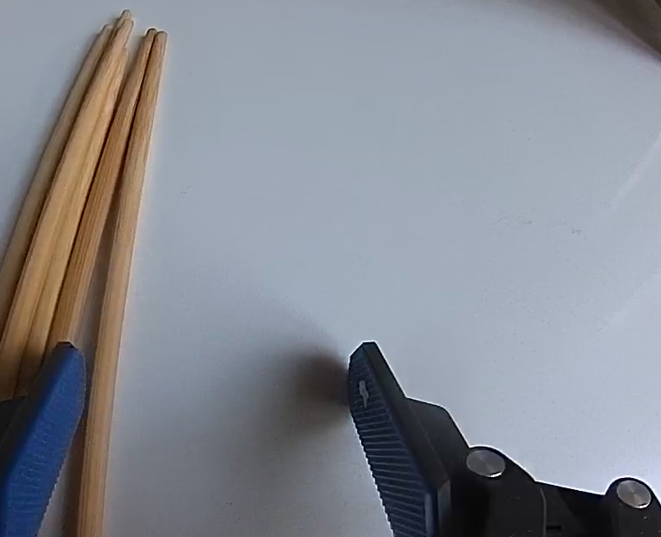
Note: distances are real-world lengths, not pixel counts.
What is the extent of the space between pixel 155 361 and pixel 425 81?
130 millimetres

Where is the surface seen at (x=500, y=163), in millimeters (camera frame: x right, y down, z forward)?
(56, -32, 164)

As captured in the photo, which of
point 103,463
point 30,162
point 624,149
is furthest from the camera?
point 624,149

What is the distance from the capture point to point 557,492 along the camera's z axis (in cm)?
8.3

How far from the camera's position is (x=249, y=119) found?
0.17 m

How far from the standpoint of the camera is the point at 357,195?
154 mm

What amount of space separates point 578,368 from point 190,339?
0.10 meters

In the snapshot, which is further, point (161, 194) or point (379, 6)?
point (379, 6)

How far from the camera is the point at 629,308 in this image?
0.470 ft

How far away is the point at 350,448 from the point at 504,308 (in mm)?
56

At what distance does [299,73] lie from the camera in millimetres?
176

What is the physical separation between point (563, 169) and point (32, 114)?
0.18 meters

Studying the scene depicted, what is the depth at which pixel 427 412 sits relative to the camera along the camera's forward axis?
0.313 ft

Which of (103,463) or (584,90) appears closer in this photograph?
(103,463)

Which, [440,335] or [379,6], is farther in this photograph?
[379,6]

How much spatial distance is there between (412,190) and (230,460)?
0.09 meters

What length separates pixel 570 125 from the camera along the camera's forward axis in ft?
0.58

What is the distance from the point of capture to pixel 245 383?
0.12 meters

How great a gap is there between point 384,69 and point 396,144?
0.04 meters

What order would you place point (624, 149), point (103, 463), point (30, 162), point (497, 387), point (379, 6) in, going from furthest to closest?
1. point (379, 6)
2. point (624, 149)
3. point (30, 162)
4. point (497, 387)
5. point (103, 463)

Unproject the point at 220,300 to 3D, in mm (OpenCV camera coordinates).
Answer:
(-28, 8, 135)

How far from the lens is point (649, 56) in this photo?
0.20 metres

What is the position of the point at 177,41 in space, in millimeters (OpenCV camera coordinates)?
(-55, -86, 182)
